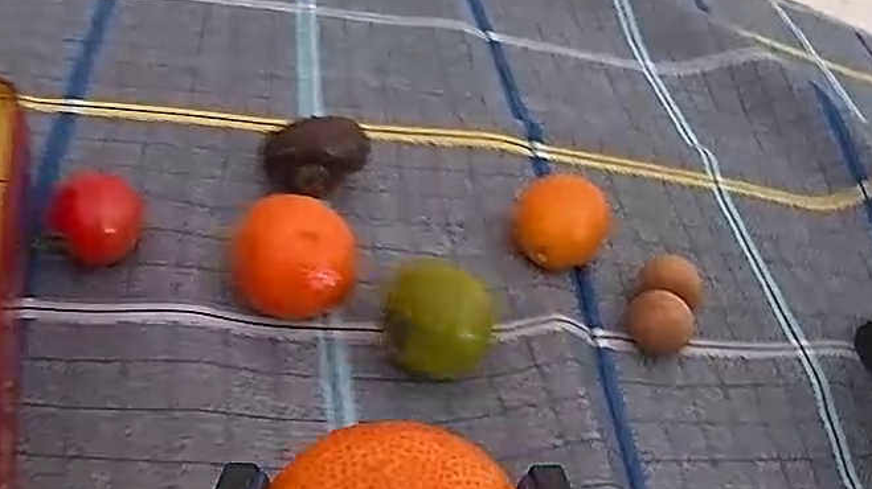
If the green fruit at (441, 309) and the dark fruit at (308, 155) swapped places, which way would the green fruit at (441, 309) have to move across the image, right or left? Left
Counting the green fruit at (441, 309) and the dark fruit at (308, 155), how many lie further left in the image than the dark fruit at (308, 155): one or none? None
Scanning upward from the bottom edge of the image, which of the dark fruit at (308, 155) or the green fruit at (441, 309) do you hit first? The green fruit
